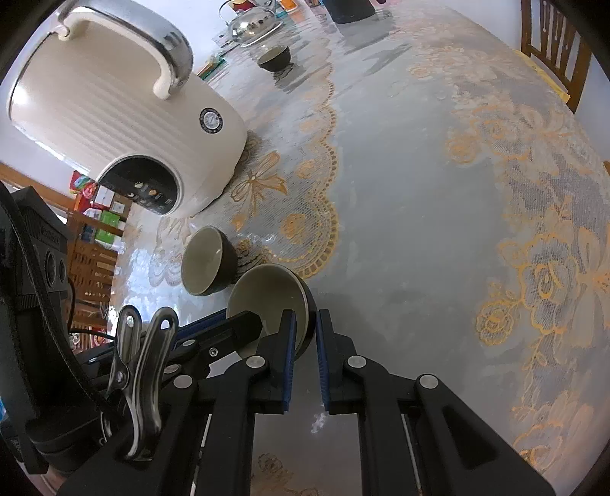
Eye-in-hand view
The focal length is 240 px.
the surface at (437, 93) depth value:
151 millimeters.
farther of the surface at (498, 247) and the surface at (399, 94):
The surface at (399, 94).
the surface at (140, 221) distance from viewpoint:
390 millimeters.
the surface at (355, 118) distance to camera:
187 millimeters.
the surface at (227, 179) distance to camera:
233 millimeters.
3D distance between the surface at (437, 93) and the surface at (140, 221):
526 millimeters.
range the surface at (213, 214) to the surface at (227, 179):
43 millimeters.
the surface at (498, 247) distance from the surface at (399, 94):
165 millimeters.
